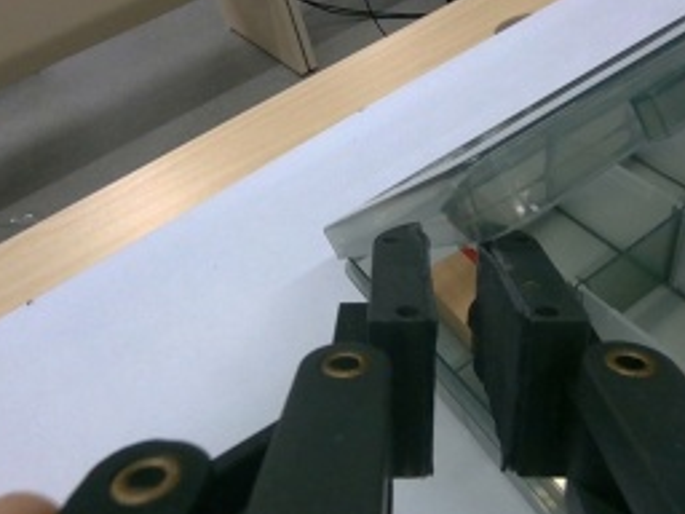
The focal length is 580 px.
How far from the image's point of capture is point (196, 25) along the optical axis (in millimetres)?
2253

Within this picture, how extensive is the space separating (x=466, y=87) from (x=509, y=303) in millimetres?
279

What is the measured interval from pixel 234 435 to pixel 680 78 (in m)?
0.19

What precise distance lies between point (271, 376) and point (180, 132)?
1.61m

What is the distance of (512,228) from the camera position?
10.1 cm

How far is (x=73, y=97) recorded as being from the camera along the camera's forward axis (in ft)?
6.77

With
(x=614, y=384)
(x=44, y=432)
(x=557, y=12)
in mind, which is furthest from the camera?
(x=557, y=12)

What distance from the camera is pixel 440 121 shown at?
31.6 centimetres

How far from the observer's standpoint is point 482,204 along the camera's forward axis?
0.10m

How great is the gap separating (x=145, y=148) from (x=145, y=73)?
1.621 feet

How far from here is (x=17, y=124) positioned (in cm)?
202.0

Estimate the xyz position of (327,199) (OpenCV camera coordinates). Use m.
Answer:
(-0.007, -0.029, 0.296)

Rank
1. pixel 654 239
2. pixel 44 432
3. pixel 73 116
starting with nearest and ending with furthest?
pixel 654 239 → pixel 44 432 → pixel 73 116

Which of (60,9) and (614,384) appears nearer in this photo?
(614,384)

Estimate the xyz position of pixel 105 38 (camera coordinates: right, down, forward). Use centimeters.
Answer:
(-57.7, -53.8, 147.0)

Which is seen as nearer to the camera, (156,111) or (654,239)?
(654,239)

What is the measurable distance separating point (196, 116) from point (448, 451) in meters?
1.72

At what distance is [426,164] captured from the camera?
294 mm

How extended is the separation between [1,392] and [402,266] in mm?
238

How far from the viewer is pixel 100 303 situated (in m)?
0.29

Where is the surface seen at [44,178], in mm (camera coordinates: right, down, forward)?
(-840, -227, 1733)

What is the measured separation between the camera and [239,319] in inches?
10.14
